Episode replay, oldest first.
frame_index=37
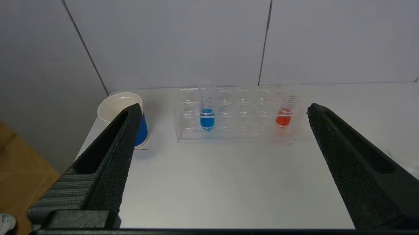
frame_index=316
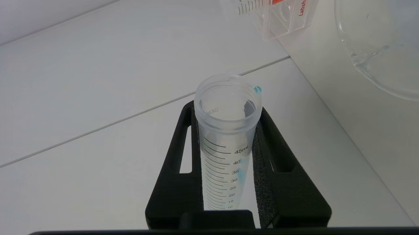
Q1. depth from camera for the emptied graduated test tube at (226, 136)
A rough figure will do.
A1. About 103 mm.

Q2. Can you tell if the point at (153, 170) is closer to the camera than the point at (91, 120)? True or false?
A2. True.

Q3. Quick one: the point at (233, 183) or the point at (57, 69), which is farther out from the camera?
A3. The point at (57, 69).

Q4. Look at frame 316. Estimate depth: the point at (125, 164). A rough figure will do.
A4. About 377 mm.

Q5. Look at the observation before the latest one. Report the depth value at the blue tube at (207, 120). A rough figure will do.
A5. About 404 mm.

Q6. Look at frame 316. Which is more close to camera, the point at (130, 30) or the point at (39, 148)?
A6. The point at (39, 148).

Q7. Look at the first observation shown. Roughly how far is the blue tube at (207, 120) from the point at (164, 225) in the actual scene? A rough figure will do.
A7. About 192 mm.

